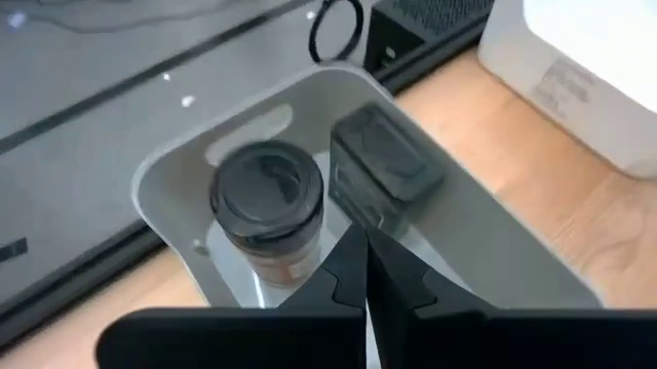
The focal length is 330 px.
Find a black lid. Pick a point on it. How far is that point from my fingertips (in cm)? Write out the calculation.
Where the fingertips would meet: pixel (361, 245), depth: about 11.0 cm
Black lid: pixel (268, 185), depth: about 12.1 cm
Forward = object depth - fingertip depth = 12.1 - 11.0 = 1.1 cm
Right of the fingertips: about -3.3 cm
Down from the fingertips: about -2.0 cm
Straight-line distance = sqrt(forward^2 + right^2 + down^2) = sqrt(1.1^2 + (-3.3)^2 + (-2.0)^2) = 4.0 cm
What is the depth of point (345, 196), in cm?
20.9
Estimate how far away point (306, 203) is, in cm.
11.7
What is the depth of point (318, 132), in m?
0.224
